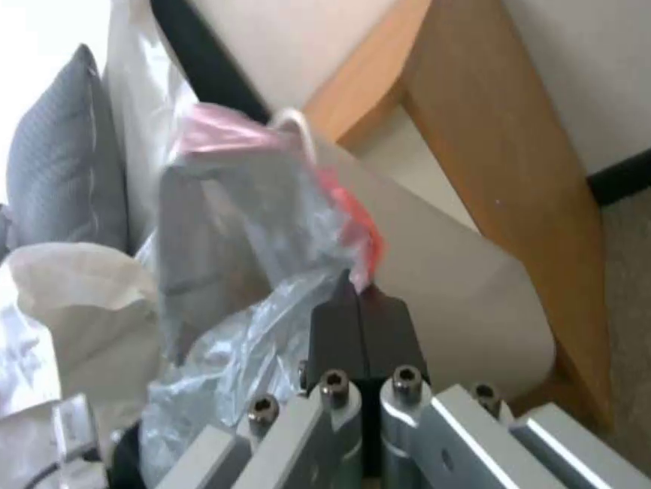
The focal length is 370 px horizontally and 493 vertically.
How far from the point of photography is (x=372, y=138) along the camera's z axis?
37.3cm

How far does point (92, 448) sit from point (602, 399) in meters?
0.57

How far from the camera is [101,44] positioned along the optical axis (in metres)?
0.72

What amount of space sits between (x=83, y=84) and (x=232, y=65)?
0.29m

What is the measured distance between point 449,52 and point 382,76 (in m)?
0.09

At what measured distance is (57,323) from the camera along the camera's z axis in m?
0.42

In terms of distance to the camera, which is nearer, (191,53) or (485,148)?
(485,148)

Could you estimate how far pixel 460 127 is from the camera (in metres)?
0.38

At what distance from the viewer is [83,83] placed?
67.7 cm

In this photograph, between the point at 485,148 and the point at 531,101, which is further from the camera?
the point at 531,101

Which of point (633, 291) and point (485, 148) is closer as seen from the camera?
point (485, 148)

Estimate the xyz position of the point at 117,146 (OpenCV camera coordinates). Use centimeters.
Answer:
(-41.6, -14.7, 73.4)

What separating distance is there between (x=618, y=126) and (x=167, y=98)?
0.81m

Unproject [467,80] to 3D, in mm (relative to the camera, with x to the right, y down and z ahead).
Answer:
(161, -139, 418)

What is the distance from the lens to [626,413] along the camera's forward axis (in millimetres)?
463

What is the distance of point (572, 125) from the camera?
2.022 feet

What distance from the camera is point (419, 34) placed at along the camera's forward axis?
363mm
